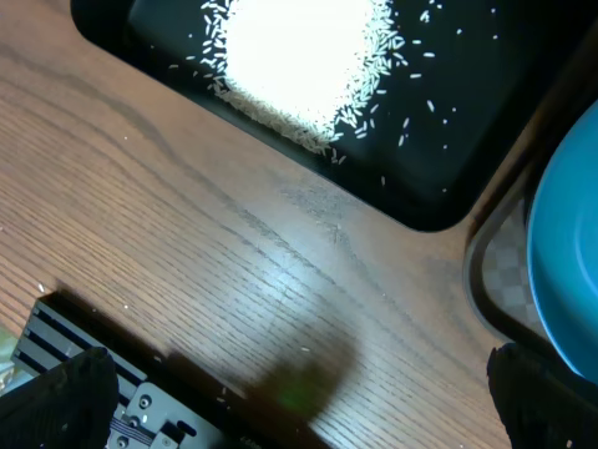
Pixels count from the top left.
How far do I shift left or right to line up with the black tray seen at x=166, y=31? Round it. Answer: 9 centimetres left.
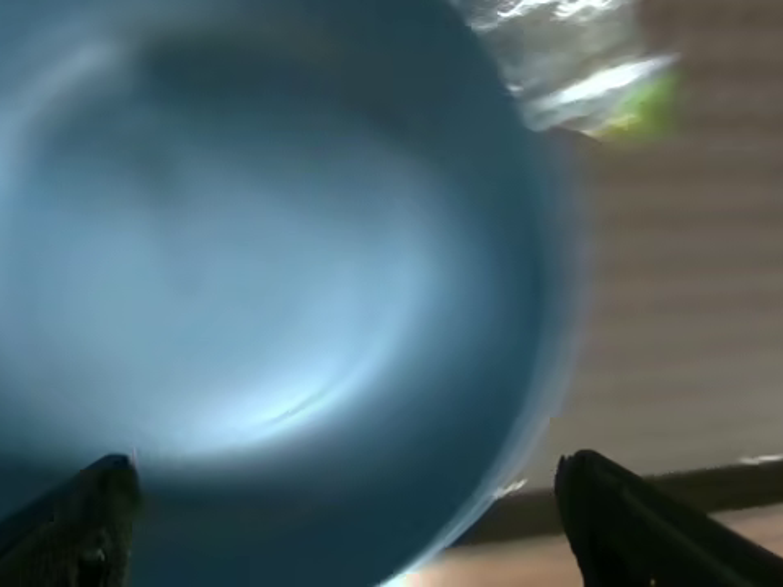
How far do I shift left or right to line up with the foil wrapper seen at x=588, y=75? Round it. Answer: 8 centimetres right.
